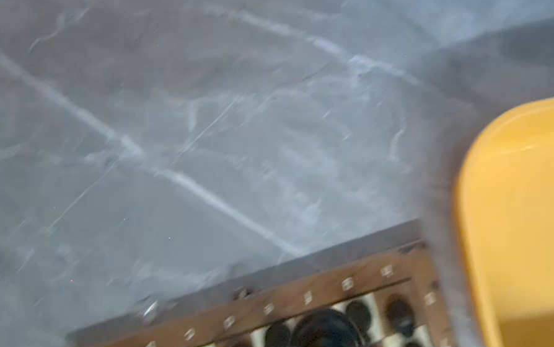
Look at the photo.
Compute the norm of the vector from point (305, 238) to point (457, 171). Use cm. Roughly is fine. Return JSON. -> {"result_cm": 11}
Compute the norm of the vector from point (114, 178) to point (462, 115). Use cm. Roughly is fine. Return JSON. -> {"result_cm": 25}
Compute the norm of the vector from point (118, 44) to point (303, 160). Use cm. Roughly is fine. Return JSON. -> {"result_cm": 16}
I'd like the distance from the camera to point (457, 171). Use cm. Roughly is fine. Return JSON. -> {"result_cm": 27}
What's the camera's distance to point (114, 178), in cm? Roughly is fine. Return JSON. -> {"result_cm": 31}
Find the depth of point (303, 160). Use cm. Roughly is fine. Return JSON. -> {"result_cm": 29}
